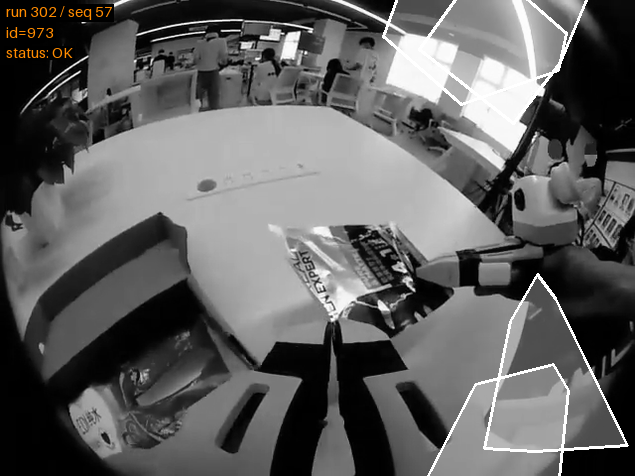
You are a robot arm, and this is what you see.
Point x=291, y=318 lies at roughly 22.7 centimeters from the camera.
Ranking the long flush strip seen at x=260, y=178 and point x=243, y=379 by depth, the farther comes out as the long flush strip seen at x=260, y=178.
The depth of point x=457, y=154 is 204.9 centimeters.
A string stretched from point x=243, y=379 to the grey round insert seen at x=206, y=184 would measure 39.0 centimeters.
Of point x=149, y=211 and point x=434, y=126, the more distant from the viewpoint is point x=434, y=126.
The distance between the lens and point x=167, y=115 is 110.6 centimeters.
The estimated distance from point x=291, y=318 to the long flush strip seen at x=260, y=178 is 28.5 centimeters.
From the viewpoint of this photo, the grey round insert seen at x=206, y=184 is 35.6 centimeters away.
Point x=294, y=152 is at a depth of 51.3 centimeters.
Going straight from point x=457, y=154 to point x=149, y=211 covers 273.6 centimeters.
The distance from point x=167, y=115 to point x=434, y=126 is 466.9 centimeters.
